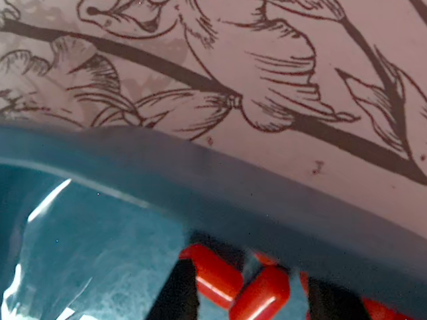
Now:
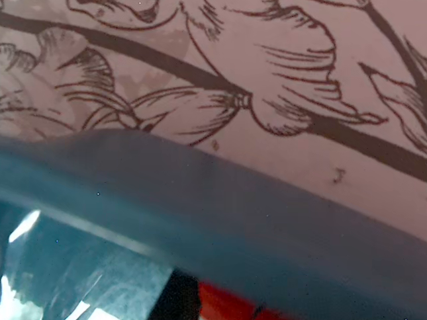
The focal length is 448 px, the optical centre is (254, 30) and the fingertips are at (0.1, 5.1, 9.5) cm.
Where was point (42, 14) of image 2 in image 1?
[55, 24]
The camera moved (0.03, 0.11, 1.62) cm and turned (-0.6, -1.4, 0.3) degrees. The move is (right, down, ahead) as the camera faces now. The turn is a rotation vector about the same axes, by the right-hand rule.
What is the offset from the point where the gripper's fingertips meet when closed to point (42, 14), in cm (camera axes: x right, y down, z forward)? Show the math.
In image 1: (55, 24)
Lens distortion: small
With the camera's turn undone = (55, 24) rotated by (0.6, 1.4, -0.3) degrees = (68, 20)
Shift in x = 68 - 42 = 26 px
Pixels from centre = 68 - 254 = -186 px
Depth = (focal length * move right - pixels from centre * move ahead) / shift = (448 * 0.03 - (-186) * 1.62) / 26 = (13.44 - (-301.32)) / 26 = 314.76 / 26 = 12.1 cm
Right of the camera = (x - centre x) * depth / focal length = (42 - 254) * 12.1 / 448 = -5.7 cm
Down from the camera = (y - centre y) * depth / focal length = (14 - 30) * 12.1 / 448 = -0.4 cm
Offset = (right, down, depth) - fingertips = (-5.7, -0.4, 12.1) - (0.1, 5.1, 9.5) = (-5.8, -5.5, 2.6) cm
Between the fingers? no
